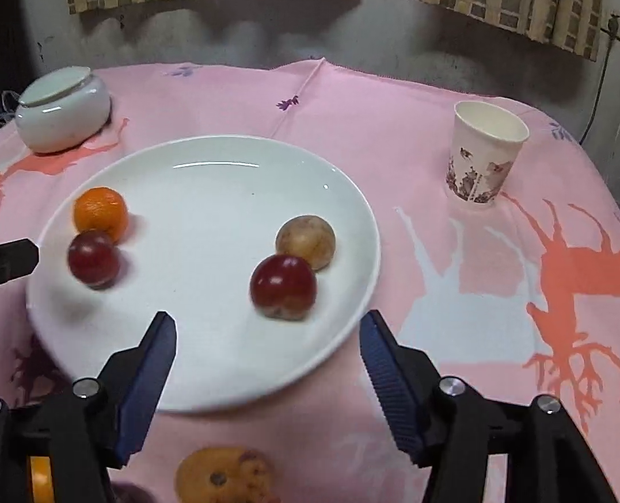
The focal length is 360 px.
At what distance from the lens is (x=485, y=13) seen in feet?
1.89

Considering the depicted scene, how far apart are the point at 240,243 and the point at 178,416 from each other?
0.444ft

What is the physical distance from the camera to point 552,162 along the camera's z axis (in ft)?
1.17

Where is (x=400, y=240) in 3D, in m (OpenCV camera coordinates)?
(0.072, -0.008, 0.275)

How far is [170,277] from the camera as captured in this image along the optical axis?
23.9cm

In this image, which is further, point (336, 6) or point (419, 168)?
point (336, 6)

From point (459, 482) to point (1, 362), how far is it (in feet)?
0.92

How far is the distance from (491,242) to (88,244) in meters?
0.31

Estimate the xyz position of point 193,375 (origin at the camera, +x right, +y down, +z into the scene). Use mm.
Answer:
(-66, 74, 190)

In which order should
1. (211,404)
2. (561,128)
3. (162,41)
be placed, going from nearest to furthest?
(211,404), (561,128), (162,41)

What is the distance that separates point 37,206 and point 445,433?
38.6 cm

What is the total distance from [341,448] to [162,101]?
1.466ft

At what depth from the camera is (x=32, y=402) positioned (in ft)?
0.53

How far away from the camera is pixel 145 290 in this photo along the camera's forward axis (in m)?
0.23

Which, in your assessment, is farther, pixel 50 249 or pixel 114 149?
pixel 114 149

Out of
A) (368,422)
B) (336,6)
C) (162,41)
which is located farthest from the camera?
(162,41)

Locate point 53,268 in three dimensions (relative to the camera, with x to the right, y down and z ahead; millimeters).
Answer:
(-190, 16, 214)

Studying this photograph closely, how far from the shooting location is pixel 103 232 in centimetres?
21.9

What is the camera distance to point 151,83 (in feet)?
1.52

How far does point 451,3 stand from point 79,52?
4.019 feet

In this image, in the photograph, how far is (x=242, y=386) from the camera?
175 millimetres

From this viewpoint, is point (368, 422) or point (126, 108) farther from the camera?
point (126, 108)

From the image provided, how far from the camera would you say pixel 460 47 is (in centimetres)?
75.1
